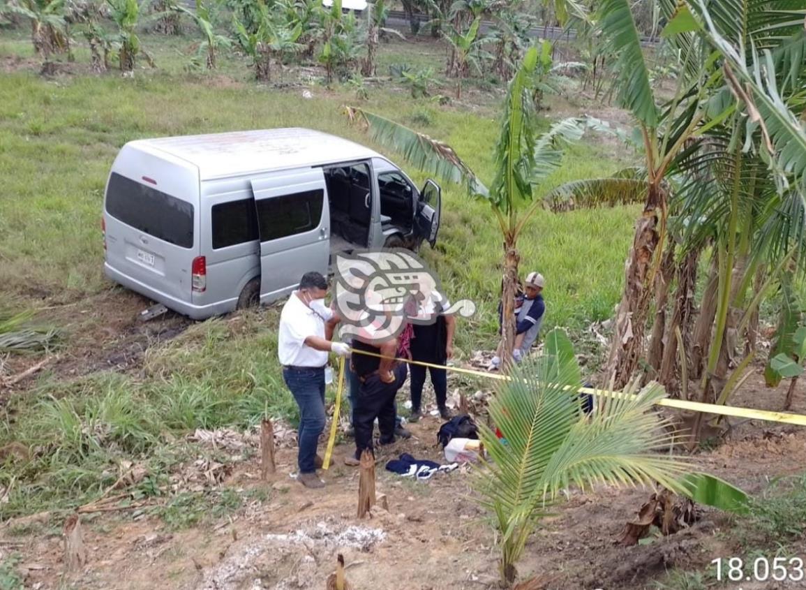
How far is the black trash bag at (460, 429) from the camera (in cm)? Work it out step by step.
Edge pixels: (436, 436), (477, 426)
Actual size ≈ 33.9 cm
Apparent size = sqrt((477 - 436)^2 + (436 - 426)^2) = 42 px
Focal length ≈ 740 px
Distance = focal length * actual size / apparent size = 740 * 33.9 / 42 = 597.3 cm
